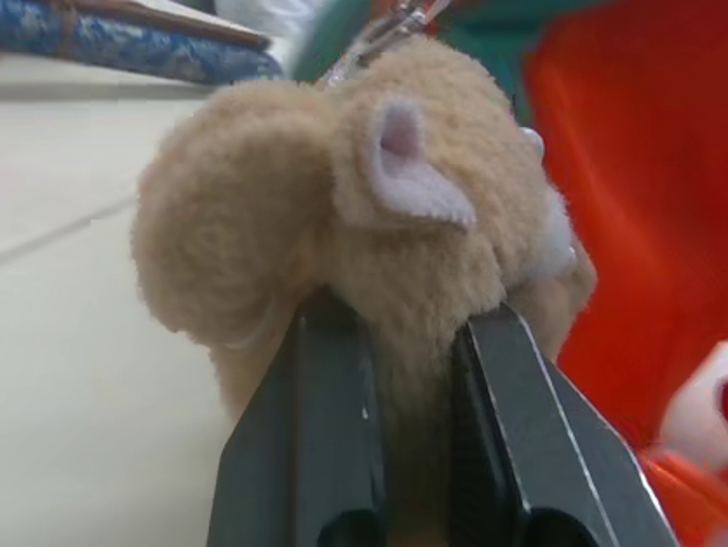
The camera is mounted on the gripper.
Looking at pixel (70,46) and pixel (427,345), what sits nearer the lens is pixel (427,345).
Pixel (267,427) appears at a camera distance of 7 centimeters.
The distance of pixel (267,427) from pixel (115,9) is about 54 centimeters.
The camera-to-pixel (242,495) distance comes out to 6 centimeters.
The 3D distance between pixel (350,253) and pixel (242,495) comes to 3 centimeters.
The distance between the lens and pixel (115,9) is 52 centimeters.
